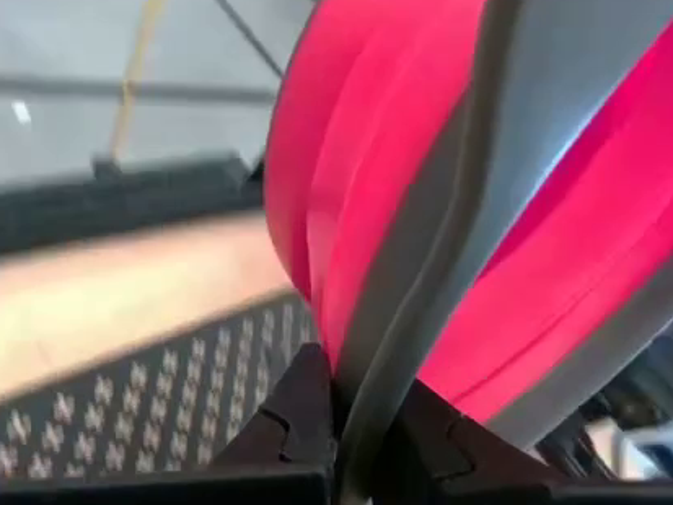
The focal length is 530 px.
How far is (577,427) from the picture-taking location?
60.3cm

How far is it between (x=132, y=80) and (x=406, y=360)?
7.811 ft

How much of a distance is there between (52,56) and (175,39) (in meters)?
0.773

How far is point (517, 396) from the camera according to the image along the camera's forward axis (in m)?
0.187

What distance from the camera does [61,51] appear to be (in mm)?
2007

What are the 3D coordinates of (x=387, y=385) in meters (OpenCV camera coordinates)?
(0.007, 0.020, 0.078)

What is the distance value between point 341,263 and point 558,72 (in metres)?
0.045

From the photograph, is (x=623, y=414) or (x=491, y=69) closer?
(x=491, y=69)

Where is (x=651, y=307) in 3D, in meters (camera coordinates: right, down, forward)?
(0.112, 0.020, 0.196)

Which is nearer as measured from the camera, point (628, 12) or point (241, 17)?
point (628, 12)

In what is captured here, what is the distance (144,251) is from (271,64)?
2925 millimetres

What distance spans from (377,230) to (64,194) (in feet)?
1.315

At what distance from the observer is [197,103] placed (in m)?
2.376

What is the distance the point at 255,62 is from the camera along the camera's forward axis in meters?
3.008

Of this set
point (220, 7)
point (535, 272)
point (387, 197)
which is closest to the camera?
point (387, 197)

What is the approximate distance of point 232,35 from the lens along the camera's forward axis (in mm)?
3045

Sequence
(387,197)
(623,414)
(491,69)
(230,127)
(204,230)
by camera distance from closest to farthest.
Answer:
(491,69)
(387,197)
(204,230)
(623,414)
(230,127)

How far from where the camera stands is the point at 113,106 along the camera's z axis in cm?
199.3

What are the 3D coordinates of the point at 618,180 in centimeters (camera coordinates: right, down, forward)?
(9.2, -2.4, 18.1)

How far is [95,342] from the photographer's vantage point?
1.151 ft

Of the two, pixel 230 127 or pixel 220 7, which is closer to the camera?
pixel 230 127

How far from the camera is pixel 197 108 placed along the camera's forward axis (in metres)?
2.347

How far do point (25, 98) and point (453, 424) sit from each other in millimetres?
2055
